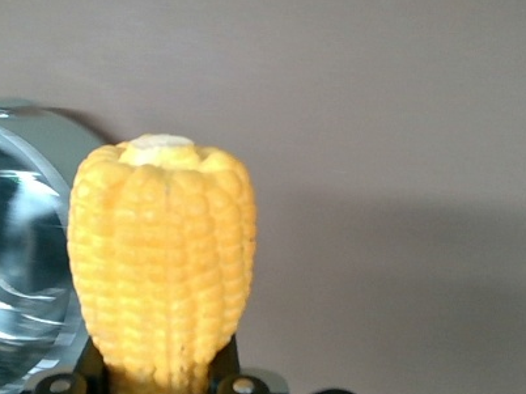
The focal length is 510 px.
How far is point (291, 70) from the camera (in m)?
0.438
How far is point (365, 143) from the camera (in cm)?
43.0
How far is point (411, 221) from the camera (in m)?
0.427
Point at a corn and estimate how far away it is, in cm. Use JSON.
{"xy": [161, 231], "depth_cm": 11.2}
